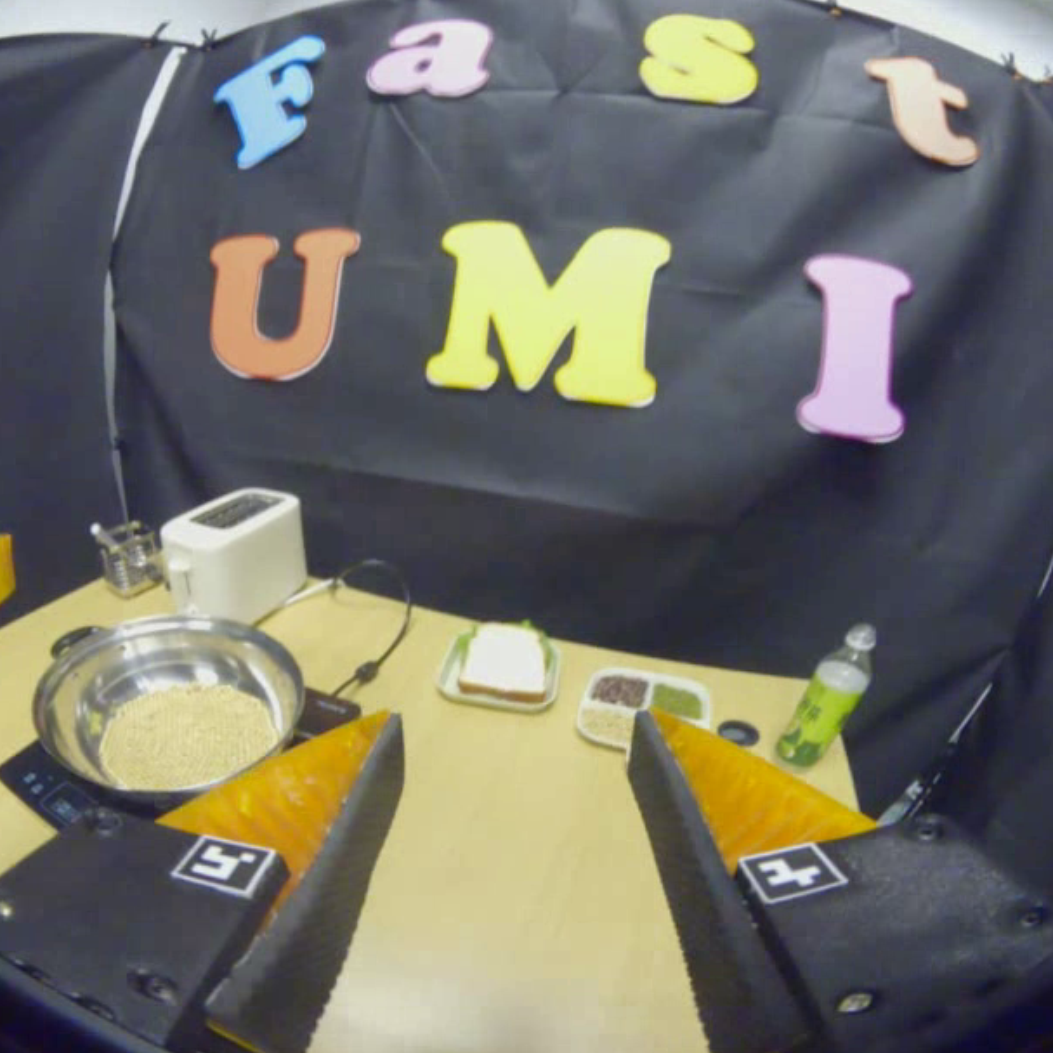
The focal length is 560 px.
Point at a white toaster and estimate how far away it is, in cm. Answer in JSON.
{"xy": [235, 550], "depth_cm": 68.0}
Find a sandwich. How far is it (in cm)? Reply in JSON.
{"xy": [502, 667], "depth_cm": 66.7}
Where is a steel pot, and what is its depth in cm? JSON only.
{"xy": [165, 706], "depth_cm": 44.6}
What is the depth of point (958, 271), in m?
0.60
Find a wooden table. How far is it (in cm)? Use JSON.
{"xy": [516, 909], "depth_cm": 35.7}
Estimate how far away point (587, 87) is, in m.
0.69
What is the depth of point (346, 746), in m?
0.12
